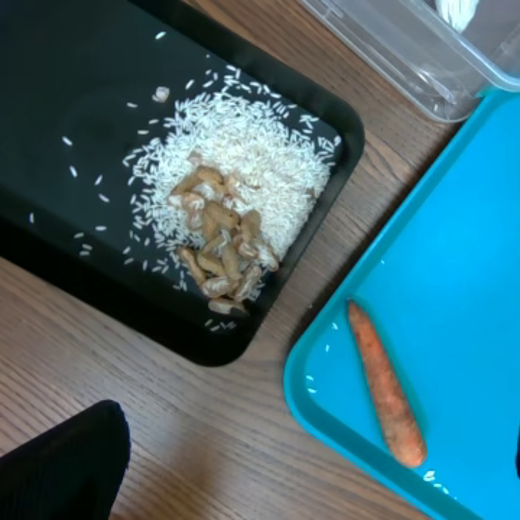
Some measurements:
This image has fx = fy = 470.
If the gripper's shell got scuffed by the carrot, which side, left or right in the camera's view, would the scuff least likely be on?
left
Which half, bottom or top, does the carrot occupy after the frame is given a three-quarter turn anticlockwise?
bottom
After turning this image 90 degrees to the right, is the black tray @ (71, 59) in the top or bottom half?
top
